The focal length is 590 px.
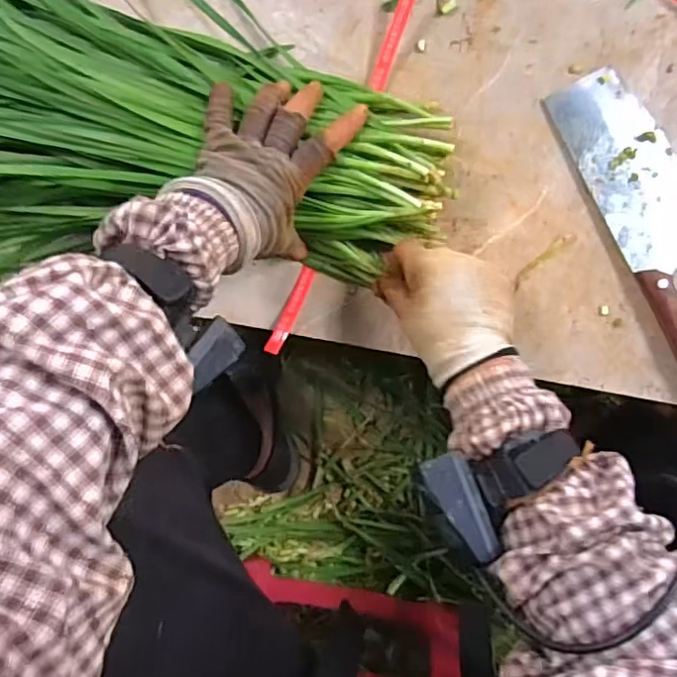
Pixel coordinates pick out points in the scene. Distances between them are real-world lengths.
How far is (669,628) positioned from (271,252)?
1.094ft

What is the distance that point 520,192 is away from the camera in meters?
0.488

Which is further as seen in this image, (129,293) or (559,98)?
(559,98)

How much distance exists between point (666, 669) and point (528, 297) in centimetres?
28.9

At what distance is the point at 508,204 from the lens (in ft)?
1.605

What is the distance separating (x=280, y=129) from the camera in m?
0.435

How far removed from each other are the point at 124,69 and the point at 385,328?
0.952 ft

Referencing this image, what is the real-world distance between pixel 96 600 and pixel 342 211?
308 millimetres

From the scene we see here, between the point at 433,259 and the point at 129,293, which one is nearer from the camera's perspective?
the point at 129,293

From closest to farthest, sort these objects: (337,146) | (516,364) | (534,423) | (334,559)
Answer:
(534,423) < (516,364) < (337,146) < (334,559)

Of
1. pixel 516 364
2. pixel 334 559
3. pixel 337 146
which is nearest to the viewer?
pixel 516 364

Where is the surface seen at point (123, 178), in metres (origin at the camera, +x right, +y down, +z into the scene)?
(-0.168, -0.126, 0.473)

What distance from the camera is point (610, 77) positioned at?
48.1cm

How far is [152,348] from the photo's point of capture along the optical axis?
30.3 centimetres

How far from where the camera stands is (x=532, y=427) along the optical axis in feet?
1.171

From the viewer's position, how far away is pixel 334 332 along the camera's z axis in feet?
1.625

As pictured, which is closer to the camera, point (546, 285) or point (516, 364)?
point (516, 364)

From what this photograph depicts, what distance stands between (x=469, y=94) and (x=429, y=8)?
7.9cm

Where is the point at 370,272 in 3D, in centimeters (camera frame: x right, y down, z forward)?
(2.7, -5.5, 48.1)

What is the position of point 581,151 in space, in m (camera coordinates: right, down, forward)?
(0.203, -0.157, 0.479)

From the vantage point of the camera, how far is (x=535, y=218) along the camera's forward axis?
486mm

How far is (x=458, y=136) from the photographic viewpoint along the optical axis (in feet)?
1.610

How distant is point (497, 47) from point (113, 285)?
0.378 m
